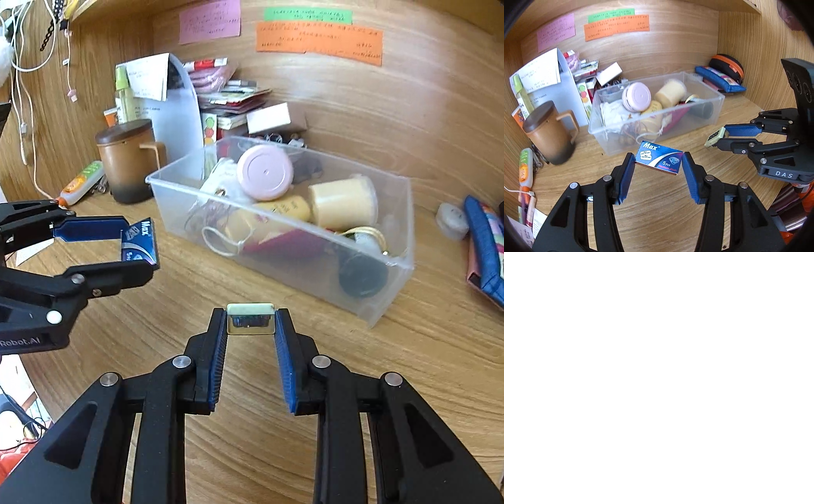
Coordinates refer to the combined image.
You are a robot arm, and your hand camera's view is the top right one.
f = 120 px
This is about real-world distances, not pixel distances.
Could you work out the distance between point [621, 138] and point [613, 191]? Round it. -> Somewhere around 5 inches.
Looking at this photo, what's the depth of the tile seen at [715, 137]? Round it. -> 6 inches from the camera.
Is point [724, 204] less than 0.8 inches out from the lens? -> Nope
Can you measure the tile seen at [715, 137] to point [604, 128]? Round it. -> ~6 inches
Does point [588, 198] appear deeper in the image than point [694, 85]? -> Nope
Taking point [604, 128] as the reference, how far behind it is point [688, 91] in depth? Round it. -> It's 7 inches deeper.
